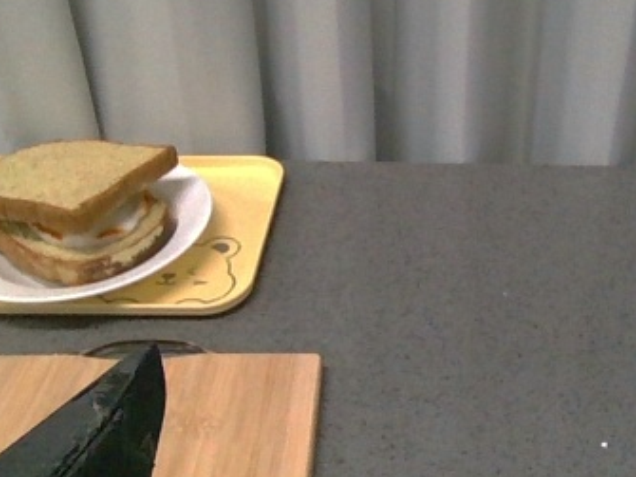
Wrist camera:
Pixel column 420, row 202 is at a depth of 26.8in.
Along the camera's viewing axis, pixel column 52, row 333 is 22.2in out.
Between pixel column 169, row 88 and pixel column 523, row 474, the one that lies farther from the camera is pixel column 169, row 88.
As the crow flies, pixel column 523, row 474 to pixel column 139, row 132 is 20.3in.
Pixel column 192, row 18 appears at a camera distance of 26.9in.
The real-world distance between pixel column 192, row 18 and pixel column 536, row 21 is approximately 12.6in.
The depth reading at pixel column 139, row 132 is 30.5in.
